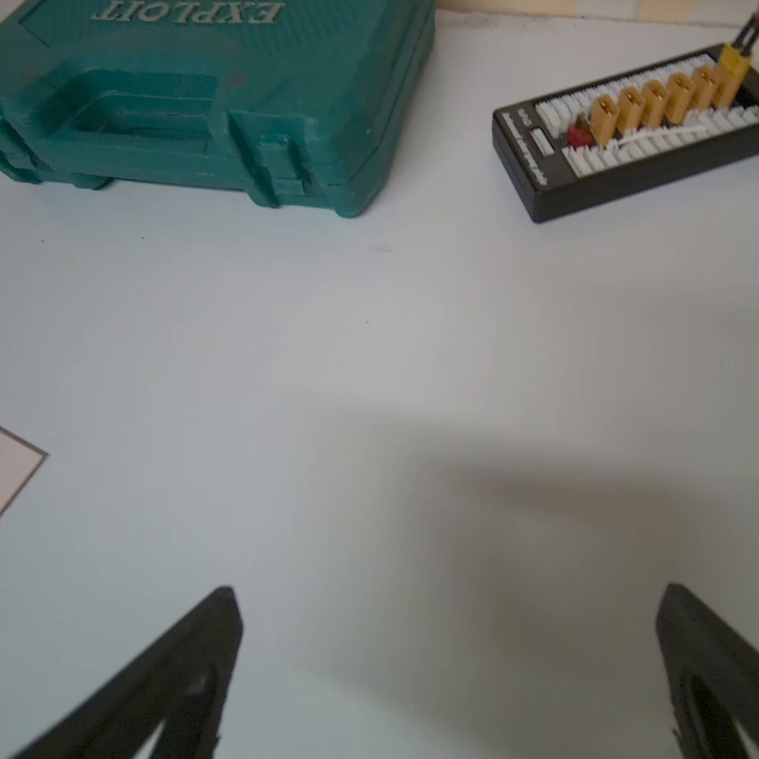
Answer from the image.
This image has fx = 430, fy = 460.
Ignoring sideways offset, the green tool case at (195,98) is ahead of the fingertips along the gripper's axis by 192 mm.
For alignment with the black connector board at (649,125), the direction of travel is right.
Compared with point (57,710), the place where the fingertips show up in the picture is higher.
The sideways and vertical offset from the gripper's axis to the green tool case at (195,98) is 129 mm left and 108 mm up.
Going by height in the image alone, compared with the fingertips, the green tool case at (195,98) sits higher.
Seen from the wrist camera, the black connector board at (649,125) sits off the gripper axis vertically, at 96 mm up.
